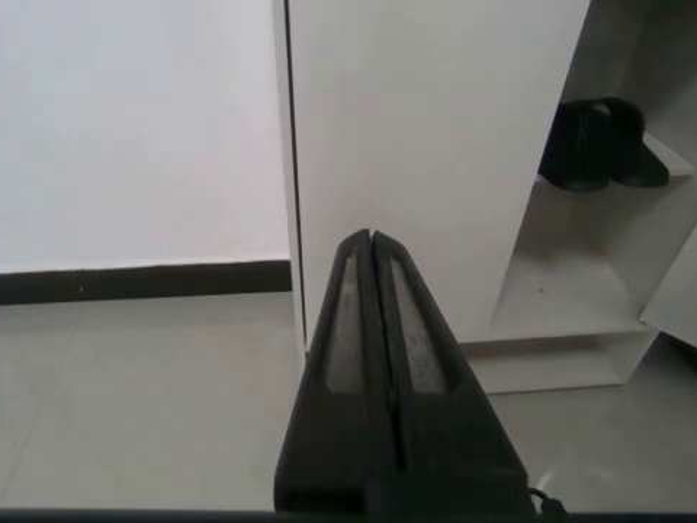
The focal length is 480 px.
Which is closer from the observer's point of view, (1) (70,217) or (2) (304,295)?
(2) (304,295)

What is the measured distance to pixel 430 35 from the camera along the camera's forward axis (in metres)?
0.371

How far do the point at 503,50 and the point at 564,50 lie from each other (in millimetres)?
52

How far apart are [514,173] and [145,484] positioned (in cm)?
56.7

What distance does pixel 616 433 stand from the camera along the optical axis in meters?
0.665

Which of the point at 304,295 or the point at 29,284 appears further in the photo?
the point at 29,284

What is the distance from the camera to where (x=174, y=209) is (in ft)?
2.341

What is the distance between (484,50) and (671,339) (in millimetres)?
661

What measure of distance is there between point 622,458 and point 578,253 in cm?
28.8

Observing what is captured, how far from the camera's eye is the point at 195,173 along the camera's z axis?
683 mm

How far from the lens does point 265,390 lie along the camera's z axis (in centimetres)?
68.7

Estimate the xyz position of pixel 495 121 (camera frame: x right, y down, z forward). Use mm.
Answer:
(129, -124, 422)

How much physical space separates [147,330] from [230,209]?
0.238 metres

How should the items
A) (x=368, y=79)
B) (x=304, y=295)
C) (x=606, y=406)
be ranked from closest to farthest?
(x=368, y=79) < (x=304, y=295) < (x=606, y=406)

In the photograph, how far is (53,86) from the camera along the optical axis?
0.591 m

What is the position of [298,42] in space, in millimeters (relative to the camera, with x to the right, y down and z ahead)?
(-39, -167, 360)

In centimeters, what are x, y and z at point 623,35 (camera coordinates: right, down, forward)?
(34.9, -28.7, 61.0)

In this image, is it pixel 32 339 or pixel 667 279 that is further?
pixel 32 339

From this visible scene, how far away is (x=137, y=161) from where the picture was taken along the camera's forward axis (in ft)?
2.171

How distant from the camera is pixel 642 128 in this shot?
21.64 inches

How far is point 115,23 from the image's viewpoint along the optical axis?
1.838 feet

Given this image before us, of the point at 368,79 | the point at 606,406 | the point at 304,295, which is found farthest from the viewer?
the point at 606,406

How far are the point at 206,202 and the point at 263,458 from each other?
1.241 ft
